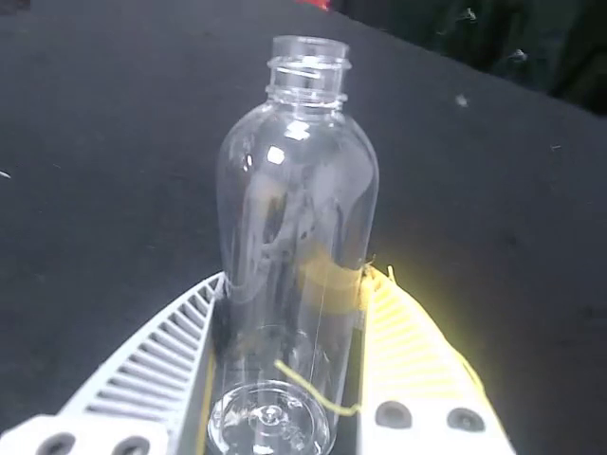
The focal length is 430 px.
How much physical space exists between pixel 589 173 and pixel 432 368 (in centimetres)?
29.9

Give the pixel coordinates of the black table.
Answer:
[95, 142]

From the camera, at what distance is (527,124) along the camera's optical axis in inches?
14.00

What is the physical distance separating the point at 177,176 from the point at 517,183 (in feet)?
0.775

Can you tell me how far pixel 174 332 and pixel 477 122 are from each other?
0.325 metres

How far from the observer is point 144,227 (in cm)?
25.8

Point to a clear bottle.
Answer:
[296, 190]

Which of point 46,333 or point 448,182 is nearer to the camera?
point 46,333

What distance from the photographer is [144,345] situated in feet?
0.319

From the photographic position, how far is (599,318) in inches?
9.20

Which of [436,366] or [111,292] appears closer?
[436,366]

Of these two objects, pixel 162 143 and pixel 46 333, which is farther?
pixel 162 143

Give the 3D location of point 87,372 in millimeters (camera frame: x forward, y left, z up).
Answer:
(205, 103, -69)

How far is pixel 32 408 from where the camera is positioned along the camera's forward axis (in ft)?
0.635

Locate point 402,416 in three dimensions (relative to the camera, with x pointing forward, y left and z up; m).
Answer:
(0.080, -0.018, -0.035)

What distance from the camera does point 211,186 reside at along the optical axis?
0.282m

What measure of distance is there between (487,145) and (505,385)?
0.190 metres

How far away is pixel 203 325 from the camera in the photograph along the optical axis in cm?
10.6

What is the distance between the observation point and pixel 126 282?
23.3 cm
